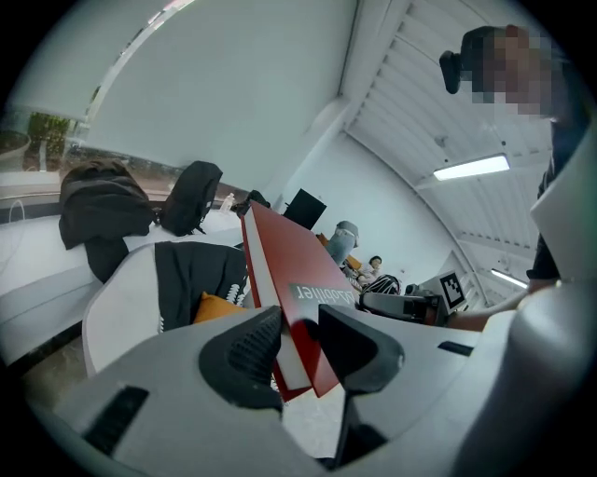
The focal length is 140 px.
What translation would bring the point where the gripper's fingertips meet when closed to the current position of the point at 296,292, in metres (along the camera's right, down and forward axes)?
(-0.012, -0.004, 0.011)

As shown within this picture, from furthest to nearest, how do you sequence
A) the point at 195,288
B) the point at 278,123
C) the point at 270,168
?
1. the point at 270,168
2. the point at 278,123
3. the point at 195,288

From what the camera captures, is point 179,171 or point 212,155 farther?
point 212,155

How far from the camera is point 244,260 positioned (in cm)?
72.7

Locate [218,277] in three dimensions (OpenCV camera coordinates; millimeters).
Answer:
(-395, 194, 609)

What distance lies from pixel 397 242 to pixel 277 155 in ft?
9.91

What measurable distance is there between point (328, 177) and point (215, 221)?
2.42 meters

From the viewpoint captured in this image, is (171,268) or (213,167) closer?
(171,268)

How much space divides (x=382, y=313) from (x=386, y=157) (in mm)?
3399

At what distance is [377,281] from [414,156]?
2478mm

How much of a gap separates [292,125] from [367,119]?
1.83m

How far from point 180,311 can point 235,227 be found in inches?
36.07

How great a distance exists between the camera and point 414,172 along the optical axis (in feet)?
7.76

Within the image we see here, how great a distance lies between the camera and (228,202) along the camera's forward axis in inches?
46.68

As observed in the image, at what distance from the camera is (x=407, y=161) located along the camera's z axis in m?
2.26

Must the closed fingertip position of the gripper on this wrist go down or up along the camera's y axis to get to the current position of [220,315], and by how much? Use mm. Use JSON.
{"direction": "down", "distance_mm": 265}

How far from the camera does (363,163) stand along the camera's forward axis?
8.642 ft

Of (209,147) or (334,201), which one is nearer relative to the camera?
(209,147)

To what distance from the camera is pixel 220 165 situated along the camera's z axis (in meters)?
0.81

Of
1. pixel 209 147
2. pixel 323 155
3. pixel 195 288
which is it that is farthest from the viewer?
pixel 323 155

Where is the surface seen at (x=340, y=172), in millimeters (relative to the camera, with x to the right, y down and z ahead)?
(846, -1351, 2707)

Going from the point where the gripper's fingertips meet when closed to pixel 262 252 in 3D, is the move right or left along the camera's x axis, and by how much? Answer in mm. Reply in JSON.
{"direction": "left", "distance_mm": 45}

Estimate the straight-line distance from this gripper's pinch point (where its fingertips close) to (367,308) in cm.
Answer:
12.5

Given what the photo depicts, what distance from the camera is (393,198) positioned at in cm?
268.8

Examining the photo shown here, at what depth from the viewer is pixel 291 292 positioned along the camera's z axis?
0.12 metres

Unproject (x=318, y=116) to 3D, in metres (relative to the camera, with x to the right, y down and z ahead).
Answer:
(0.255, -1.698, 1.599)

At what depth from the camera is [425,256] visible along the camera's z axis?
2788 mm
